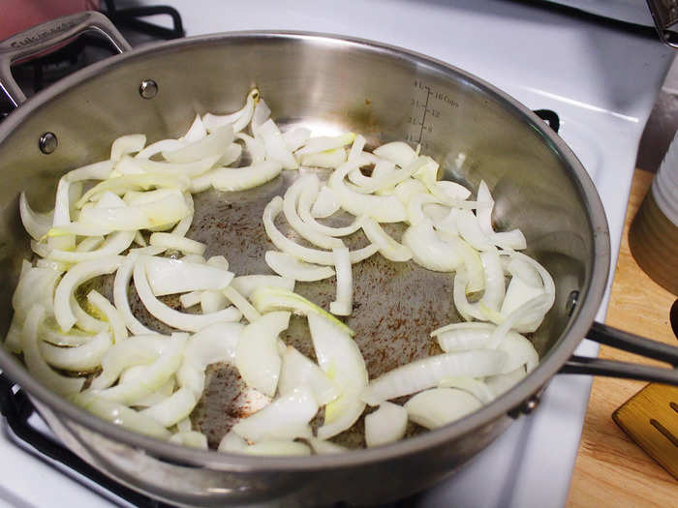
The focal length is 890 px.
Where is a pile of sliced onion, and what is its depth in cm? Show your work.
Location: (261, 307)
Edges: (20, 280), (551, 299)
Apparent size = √((551 - 20)² + (299 - 280)²) = 531 px
Physical size ≈ 26.8 cm
Depth = focal length × physical size / apparent size = 890 × 26.8 / 531 = 44.9 cm
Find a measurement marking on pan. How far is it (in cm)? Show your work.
Location: (427, 112)
Edges: (416, 143), (434, 88)
Apparent size = √((434 - 416)² + (143 - 88)²) = 58 px
Physical size ≈ 3.3 cm
Depth = focal length × physical size / apparent size = 890 × 3.3 / 58 = 50.6 cm
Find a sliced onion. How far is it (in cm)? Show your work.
Location: (433, 373)
Edges: (363, 392), (505, 353)
Apparent size = √((505 - 363)² + (392 - 353)²) = 147 px
Physical size ≈ 6.8 cm
Depth = focal length × physical size / apparent size = 890 × 6.8 / 147 = 41.2 cm
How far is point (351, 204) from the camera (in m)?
0.496
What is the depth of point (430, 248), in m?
0.471
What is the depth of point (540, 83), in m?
0.540
